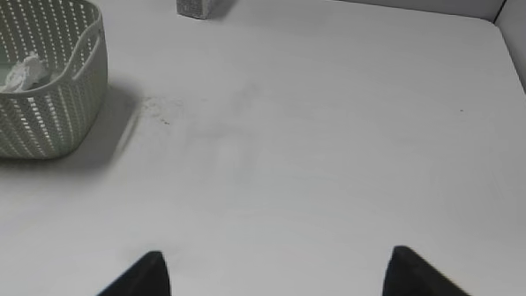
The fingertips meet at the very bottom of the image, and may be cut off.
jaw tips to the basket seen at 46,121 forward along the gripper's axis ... 24.9 cm.
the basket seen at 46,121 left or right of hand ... Left.
